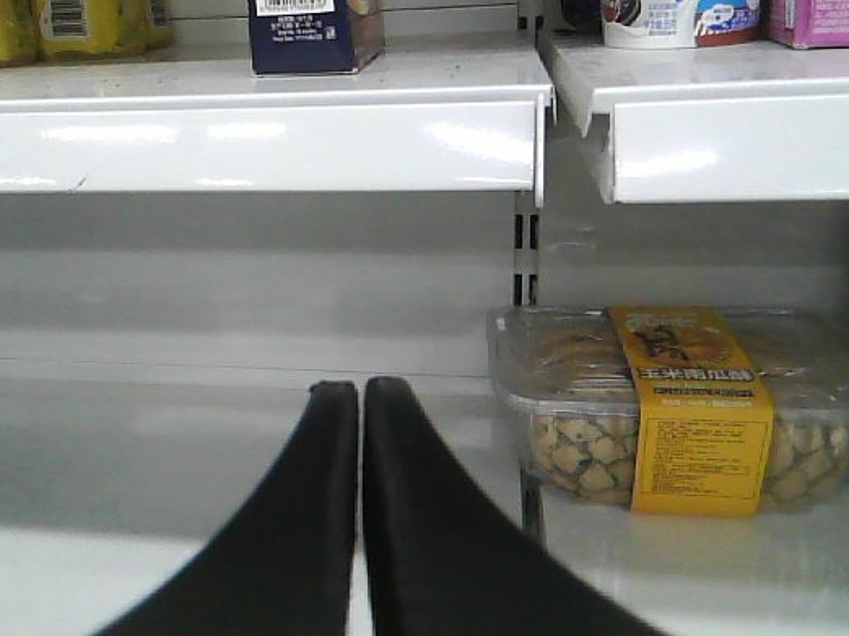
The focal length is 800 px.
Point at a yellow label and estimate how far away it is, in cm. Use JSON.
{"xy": [706, 409], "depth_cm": 46.3}
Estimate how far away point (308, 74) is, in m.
0.325
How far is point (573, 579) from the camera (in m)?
0.070
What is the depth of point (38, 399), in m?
0.722
